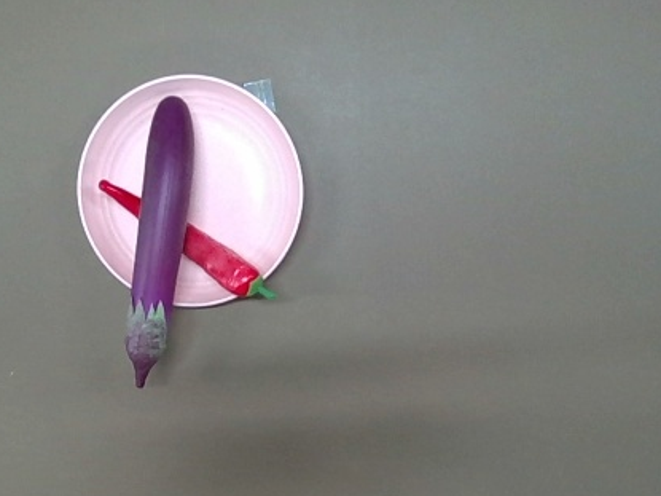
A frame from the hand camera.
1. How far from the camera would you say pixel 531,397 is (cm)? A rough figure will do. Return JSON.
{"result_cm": 57}
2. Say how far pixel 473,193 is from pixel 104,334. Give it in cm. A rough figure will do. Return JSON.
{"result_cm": 36}
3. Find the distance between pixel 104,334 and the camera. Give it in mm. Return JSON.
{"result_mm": 558}
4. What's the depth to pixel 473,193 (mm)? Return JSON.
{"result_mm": 563}
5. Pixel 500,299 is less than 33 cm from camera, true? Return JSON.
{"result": false}
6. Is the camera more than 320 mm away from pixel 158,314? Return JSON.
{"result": true}
